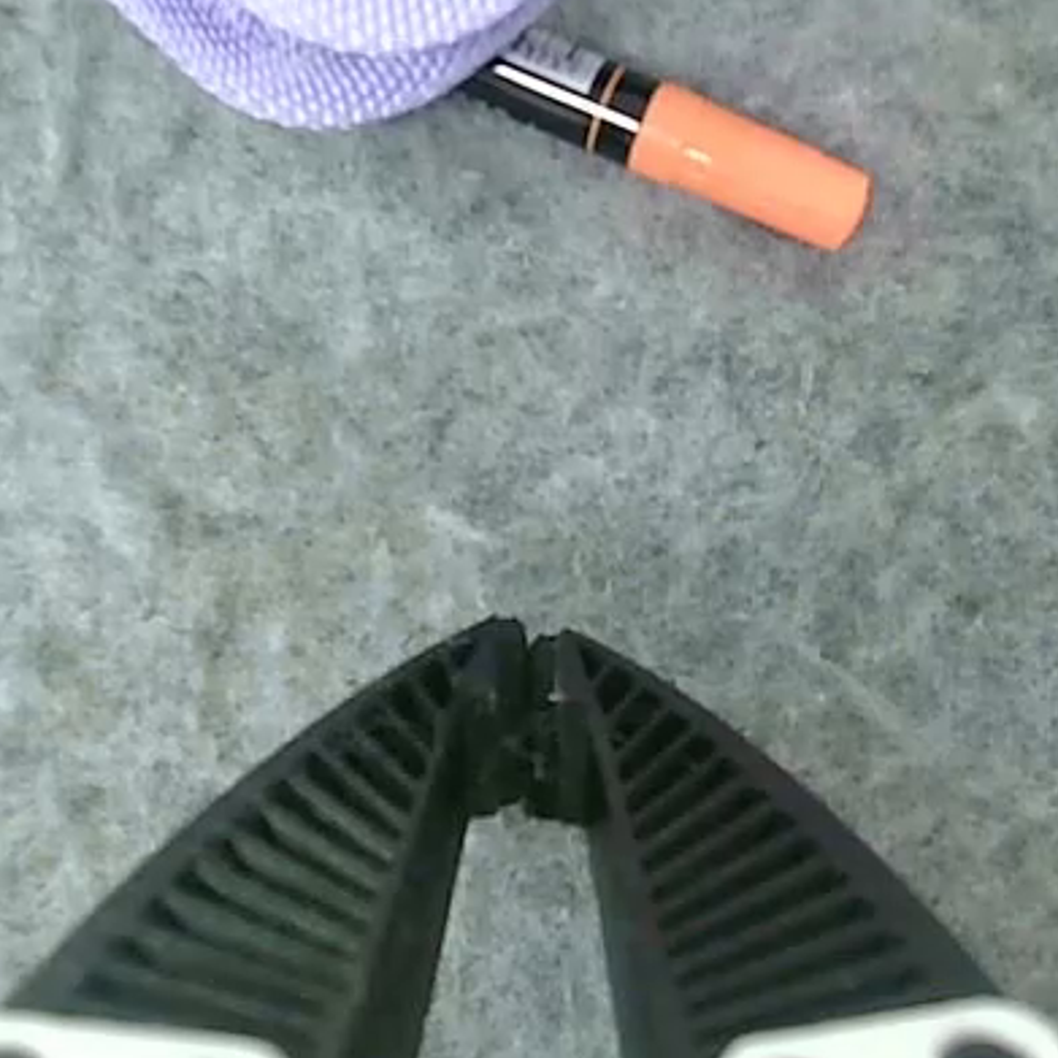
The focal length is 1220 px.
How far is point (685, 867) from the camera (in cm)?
9.7
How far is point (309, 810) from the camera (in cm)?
10.1
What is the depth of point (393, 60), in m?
0.149
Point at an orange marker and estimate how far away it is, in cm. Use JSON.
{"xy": [667, 133], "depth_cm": 14.6}
